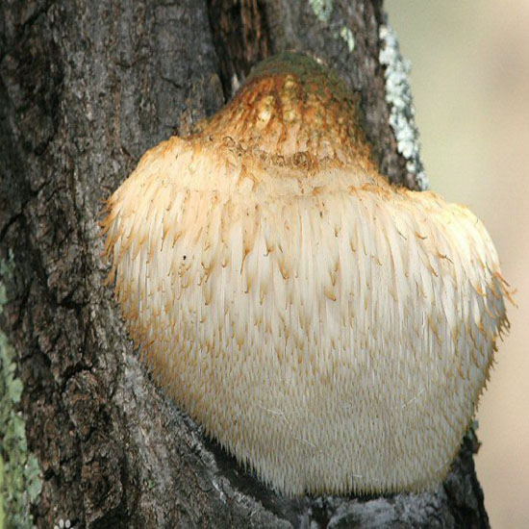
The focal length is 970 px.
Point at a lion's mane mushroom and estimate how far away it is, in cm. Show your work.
Location: (307, 292)
Edge pixels: (195, 135), (438, 481)
Apparent size = √((438 − 195)² + (481 − 135)²) = 423 px
Real size ≈ 19.0 cm
Distance = focal length × real size / apparent size = 970 × 19.0 / 423 = 43.6 cm
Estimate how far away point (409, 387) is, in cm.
43.1
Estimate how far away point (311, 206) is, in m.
0.426
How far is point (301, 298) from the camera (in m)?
0.415
